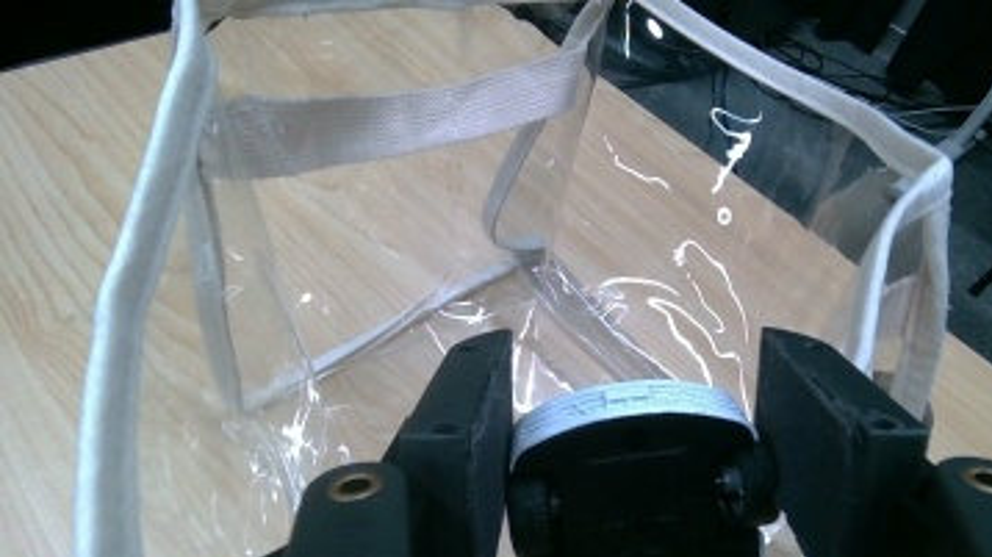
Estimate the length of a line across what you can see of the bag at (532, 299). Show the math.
Physical span ~ 20.5 cm
Endpoints: (98, 299), (943, 299)
Span in pixels = 943 - 98 = 845 px
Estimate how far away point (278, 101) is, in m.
0.185
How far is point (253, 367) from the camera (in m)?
0.289
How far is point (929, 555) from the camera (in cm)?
6.7
